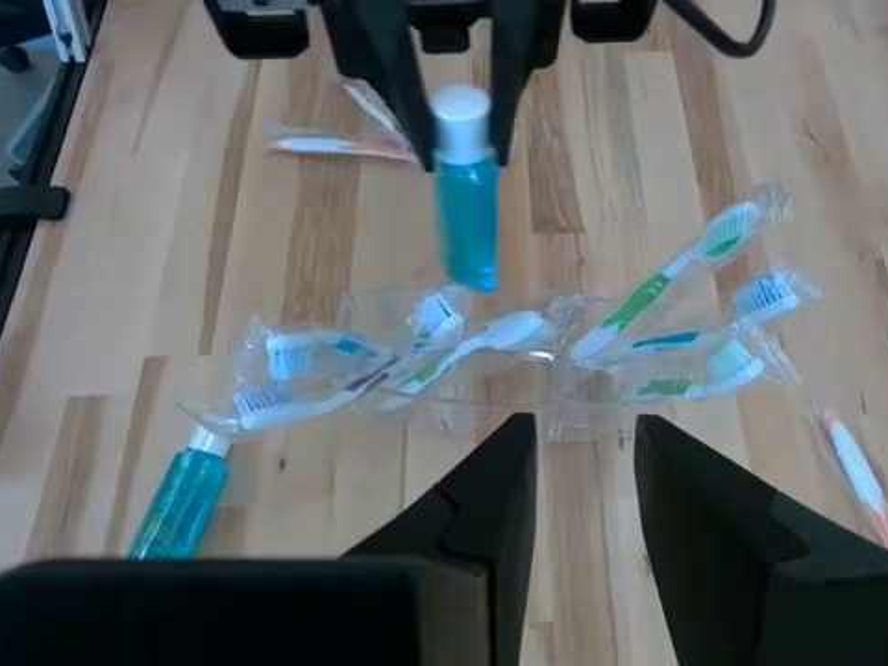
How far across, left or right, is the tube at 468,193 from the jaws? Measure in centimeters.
Left: 3.4cm.
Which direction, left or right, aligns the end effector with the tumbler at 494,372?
Left.
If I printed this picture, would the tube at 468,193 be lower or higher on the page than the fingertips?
Higher.
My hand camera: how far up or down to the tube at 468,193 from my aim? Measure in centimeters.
Up: 2.6cm.
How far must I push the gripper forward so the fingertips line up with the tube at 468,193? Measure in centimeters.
~13.8cm.
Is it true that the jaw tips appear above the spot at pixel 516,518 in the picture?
Yes.
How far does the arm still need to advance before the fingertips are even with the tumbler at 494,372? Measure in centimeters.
~27.0cm.
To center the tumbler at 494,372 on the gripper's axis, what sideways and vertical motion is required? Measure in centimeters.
Left: 3.4cm; down: 10.8cm.
